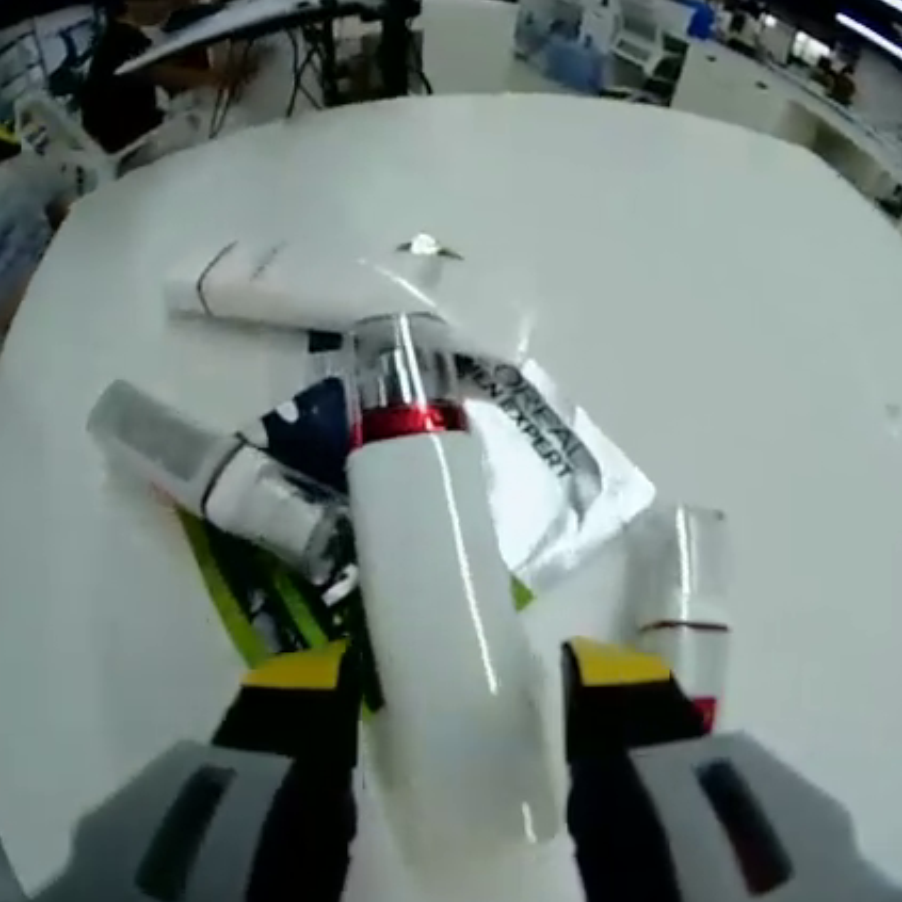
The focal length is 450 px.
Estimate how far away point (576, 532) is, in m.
0.15
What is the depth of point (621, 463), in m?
0.17
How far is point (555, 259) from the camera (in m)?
0.23
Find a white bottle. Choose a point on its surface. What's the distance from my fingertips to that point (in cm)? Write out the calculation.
Where the fingertips would meet: pixel (498, 627), depth ≈ 12.8 cm
White bottle: pixel (457, 734), depth ≈ 9.4 cm
Ahead = object depth - fingertip depth = 9.4 - 12.8 = -3.4 cm
Right of the fingertips ≈ -1.2 cm
Down from the fingertips ≈ 1.6 cm
Total distance = √(ahead² + right² + down²) = √((-3.4)² + (-1.2)² + 1.6²) = 3.9 cm
